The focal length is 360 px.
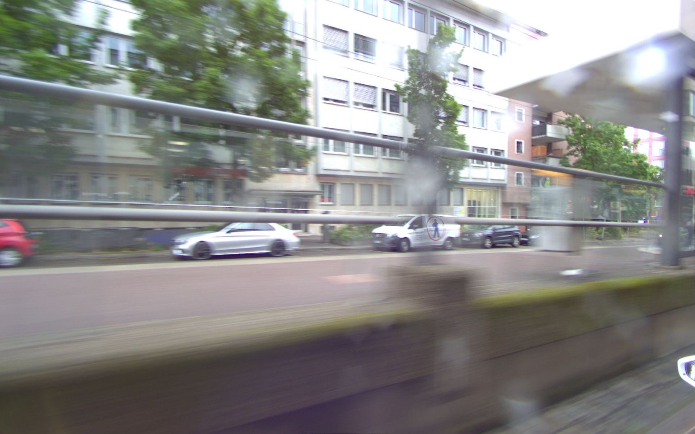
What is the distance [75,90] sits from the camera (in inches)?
51.3

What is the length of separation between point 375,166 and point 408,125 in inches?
889

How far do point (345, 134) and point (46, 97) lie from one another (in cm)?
122

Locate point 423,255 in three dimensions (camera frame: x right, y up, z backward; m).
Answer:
(0.44, -0.21, -2.13)

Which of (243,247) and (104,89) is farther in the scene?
(243,247)

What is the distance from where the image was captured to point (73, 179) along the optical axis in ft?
4.29

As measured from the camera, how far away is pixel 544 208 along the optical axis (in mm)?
3184

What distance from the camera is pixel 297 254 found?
3993 millimetres

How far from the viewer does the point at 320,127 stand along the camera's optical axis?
5.87ft

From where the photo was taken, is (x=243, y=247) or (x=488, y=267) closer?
(x=488, y=267)

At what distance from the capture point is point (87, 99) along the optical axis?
1162mm

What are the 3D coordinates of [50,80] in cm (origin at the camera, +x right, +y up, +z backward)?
(-102, 46, -122)

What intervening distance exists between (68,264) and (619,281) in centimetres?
465

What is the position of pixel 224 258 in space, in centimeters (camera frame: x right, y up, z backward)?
(-128, -38, -363)

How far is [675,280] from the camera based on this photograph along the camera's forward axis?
142 inches

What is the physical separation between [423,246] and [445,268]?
4.04 ft

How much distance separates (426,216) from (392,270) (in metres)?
1.22

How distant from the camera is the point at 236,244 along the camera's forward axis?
516 inches

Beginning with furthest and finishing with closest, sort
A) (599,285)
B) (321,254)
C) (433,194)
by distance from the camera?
(321,254) > (599,285) > (433,194)

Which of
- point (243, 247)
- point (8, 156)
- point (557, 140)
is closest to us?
point (8, 156)

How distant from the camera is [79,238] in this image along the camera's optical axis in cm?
1284

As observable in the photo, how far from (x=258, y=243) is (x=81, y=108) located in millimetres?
12575

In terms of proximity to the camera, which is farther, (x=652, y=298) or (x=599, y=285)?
(x=652, y=298)
